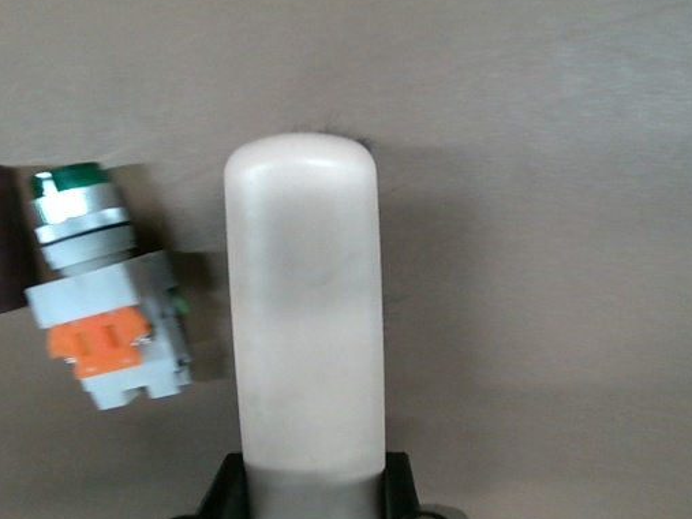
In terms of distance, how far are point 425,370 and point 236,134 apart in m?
0.103

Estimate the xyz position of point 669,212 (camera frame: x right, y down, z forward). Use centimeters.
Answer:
(10.0, -1.5, 16.2)

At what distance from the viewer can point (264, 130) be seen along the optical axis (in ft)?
0.580

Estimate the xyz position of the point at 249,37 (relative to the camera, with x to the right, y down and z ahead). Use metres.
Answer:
(-0.031, -0.071, 0.172)

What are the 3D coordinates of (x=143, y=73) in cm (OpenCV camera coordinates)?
(-6.7, -6.2, 17.9)

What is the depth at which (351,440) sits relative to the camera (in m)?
0.138

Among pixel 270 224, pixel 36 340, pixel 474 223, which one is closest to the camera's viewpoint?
pixel 270 224

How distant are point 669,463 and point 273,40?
0.635ft

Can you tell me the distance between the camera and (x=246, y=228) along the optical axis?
0.133m

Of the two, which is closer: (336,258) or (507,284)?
(336,258)

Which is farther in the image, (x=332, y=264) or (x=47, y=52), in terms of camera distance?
(x=47, y=52)

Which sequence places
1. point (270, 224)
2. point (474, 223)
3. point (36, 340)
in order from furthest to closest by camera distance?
point (36, 340) → point (474, 223) → point (270, 224)

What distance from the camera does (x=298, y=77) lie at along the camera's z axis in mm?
172

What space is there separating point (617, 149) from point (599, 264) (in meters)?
0.036

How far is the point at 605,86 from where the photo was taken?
160mm

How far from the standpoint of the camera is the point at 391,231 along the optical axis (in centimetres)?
17.6

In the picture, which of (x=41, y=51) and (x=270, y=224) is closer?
(x=270, y=224)

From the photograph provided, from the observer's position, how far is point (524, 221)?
0.556ft

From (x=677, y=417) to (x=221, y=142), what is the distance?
178mm

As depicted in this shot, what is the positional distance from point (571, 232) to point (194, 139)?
0.418 feet

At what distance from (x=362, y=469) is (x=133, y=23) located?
15.8 cm

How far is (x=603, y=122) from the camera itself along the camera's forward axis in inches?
6.34

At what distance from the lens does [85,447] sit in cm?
20.7
